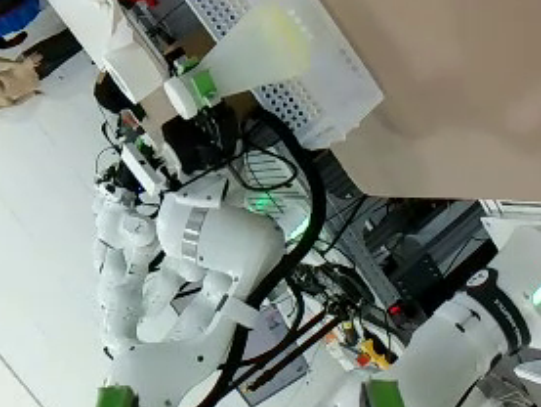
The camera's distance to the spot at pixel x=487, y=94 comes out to 0.64 m.
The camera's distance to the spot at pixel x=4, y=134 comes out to 4.77 m.
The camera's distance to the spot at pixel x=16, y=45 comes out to 4.67 m.
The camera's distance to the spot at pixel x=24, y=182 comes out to 4.82 m.
